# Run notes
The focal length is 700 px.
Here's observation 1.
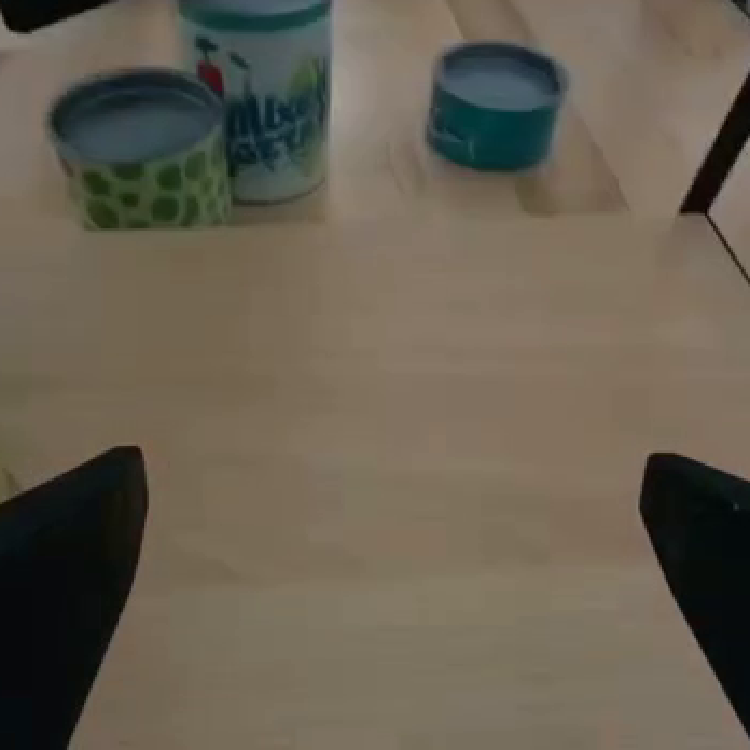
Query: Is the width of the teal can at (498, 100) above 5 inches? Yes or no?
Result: No
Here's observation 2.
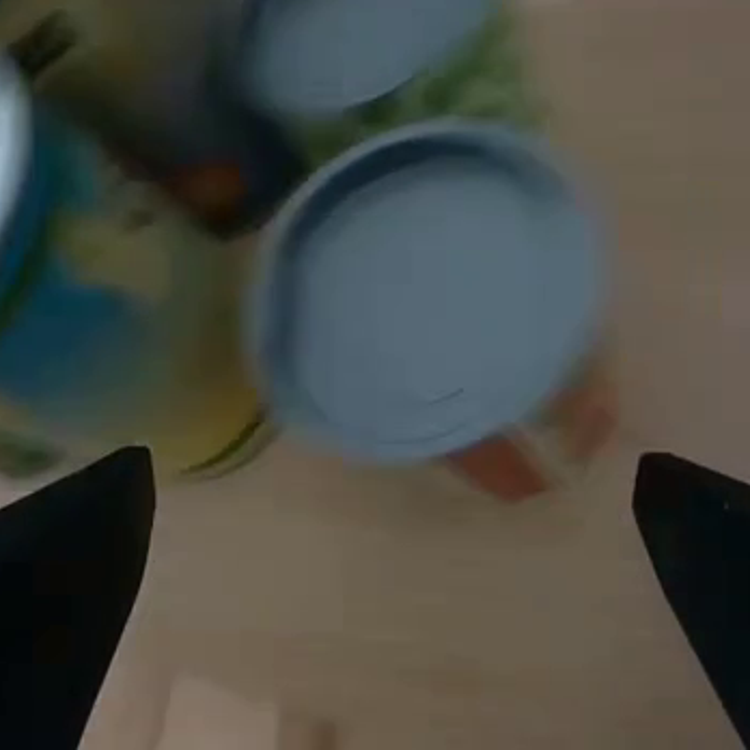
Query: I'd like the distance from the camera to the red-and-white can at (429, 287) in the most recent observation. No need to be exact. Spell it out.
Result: Five inches
